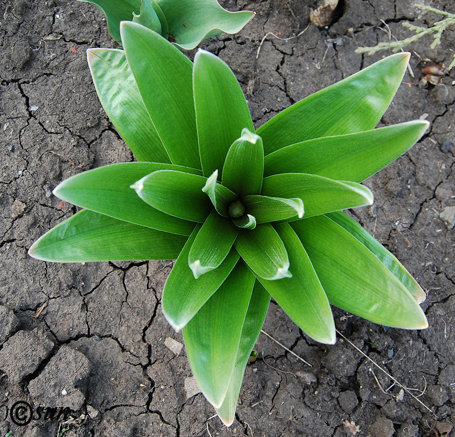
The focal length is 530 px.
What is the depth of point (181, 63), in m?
0.38
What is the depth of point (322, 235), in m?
0.39
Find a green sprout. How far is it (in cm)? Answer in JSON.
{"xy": [239, 201], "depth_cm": 40.1}
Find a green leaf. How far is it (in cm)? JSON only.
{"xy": [347, 152], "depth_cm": 37.2}
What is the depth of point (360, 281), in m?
0.38
